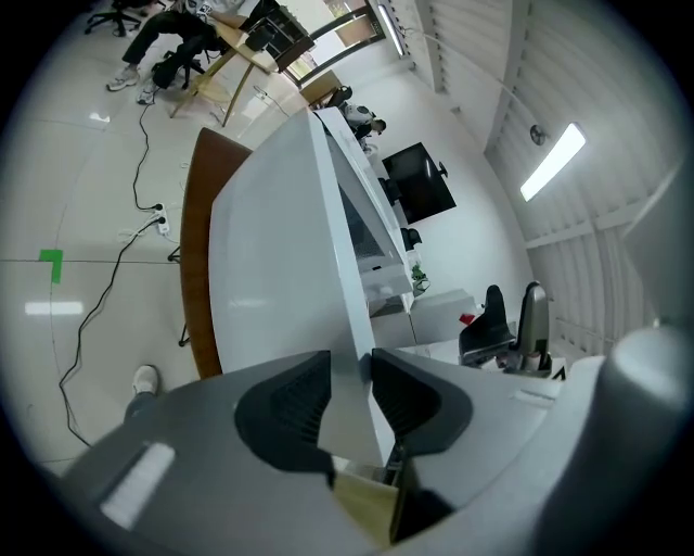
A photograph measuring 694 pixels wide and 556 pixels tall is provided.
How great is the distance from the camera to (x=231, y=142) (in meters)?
0.242

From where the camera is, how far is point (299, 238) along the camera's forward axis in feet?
0.382

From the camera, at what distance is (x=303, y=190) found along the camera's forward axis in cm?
11.7

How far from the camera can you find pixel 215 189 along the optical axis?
0.215m
